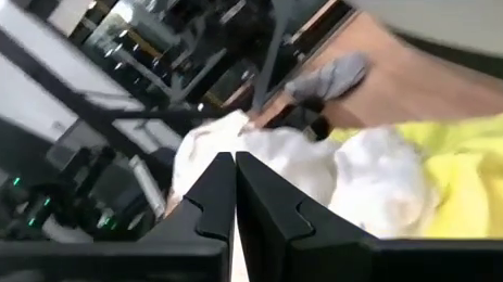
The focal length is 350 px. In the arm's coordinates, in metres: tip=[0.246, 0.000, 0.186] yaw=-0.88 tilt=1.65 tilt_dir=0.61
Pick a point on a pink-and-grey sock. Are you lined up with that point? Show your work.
Pink-and-grey sock: pixel (336, 77)
Spot straight below the gripper: below the image
Gap right in the image: about 0.089 m
Gap up in the image: about 0.405 m
Image right, in the arm's axes = (cos(yaw), sin(yaw)) = (cos(-0.88), sin(-0.88)) = (0.637, -0.771)
Image up, in the arm's axes = (-sin(yaw), cos(yaw)) = (0.771, 0.637)
Move = gap right * image right + gap up * image up = 0.089 * (0.637, -0.771) + 0.405 * (0.771, 0.637) = (0.369, 0.189) m
Target = tip + move = (0.246, 0.000) + (0.369, 0.189) = (0.615, 0.189) m
Distance to move = sqrt(0.369^2 + 0.189^2) = 0.415 m
Lined up (within 0.02 m)? 0.415 >= 0.02, so no
